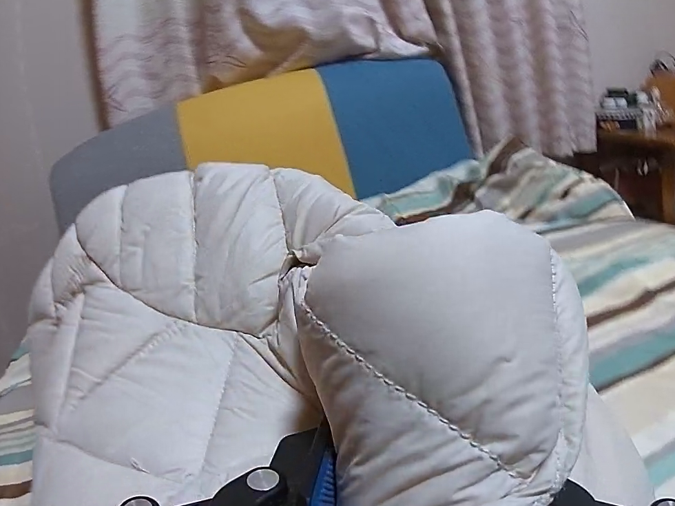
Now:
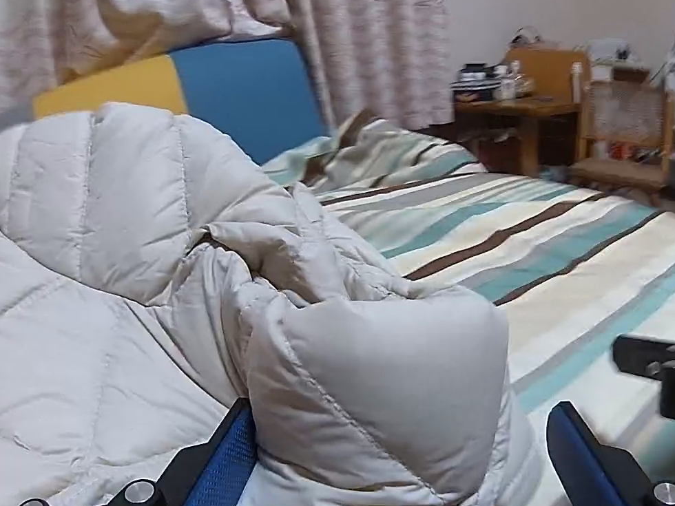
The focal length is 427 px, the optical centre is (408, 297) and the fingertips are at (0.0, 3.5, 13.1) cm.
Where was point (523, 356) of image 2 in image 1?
[659, 429]
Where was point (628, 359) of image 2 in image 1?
out of view
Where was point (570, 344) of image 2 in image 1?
out of view
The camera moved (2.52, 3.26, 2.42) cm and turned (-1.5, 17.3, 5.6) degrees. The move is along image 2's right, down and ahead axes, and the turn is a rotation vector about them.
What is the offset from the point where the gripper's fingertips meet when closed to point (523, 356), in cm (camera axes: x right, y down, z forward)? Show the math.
Match in image 1: (659, 429)
Lens distortion: too large to triangulate
Depth by eye ≈ 27.1 cm
Right of the camera ≈ 7.5 cm
Down from the camera ≈ 3.9 cm
Offset = (right, down, depth) − fingertips = (7.5, 3.9, 27.1) − (0.0, 3.5, 13.1) = (7.5, 0.4, 14.0) cm
Between the fingers? no
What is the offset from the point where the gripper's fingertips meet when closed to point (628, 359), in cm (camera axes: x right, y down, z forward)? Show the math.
Match in image 1: out of view, so can't triangulate
Depth by eye ≈ 17.9 cm
Right of the camera ≈ 10.3 cm
Down from the camera ≈ 2.9 cm
Offset = (right, down, depth) − fingertips = (10.3, 2.9, 17.9) − (0.0, 3.5, 13.1) = (10.3, -0.6, 4.8) cm
Between the fingers? no
